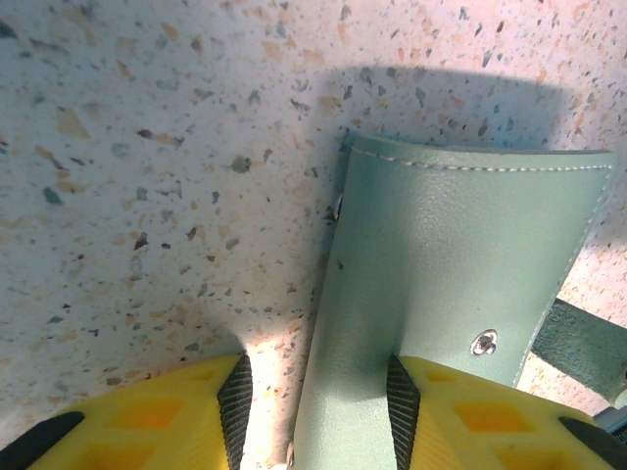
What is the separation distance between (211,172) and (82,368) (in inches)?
1.81

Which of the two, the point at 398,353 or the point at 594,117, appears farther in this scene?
the point at 594,117

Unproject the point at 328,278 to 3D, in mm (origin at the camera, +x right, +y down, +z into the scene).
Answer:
(3, 10, 86)

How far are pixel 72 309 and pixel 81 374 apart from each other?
15 millimetres

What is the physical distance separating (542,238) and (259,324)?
0.235ft

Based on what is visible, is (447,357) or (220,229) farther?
(447,357)

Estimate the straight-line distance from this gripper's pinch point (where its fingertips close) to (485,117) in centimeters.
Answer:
7.6

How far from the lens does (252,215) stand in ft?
0.252

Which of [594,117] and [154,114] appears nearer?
[154,114]

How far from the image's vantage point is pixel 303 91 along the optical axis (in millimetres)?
71

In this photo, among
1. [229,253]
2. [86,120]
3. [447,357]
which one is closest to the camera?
[86,120]

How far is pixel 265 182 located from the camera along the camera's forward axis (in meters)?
0.075

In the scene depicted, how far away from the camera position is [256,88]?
0.219 feet

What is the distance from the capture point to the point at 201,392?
70 millimetres

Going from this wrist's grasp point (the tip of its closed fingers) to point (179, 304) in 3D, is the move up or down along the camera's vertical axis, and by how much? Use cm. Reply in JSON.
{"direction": "up", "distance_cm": 2.0}

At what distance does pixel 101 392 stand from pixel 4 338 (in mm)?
22

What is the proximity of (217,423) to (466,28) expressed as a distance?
9.3 cm

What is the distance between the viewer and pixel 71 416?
2.43 inches

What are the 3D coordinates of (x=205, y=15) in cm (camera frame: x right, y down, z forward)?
(-1.7, -3.4, 5.9)

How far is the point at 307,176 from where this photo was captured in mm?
79

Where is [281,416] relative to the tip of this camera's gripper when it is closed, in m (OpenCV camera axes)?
(-0.010, 0.017, 0.014)

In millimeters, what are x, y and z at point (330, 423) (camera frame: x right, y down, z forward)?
(4, 48, 96)

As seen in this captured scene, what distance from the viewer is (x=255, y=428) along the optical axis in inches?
4.10

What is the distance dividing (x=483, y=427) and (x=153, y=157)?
0.232ft

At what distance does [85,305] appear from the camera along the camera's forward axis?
0.226 feet

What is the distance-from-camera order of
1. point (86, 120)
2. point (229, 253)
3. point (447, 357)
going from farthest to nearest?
1. point (447, 357)
2. point (229, 253)
3. point (86, 120)

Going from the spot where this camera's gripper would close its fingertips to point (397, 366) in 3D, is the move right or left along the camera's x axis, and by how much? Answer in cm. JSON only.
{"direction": "right", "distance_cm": 1.7}
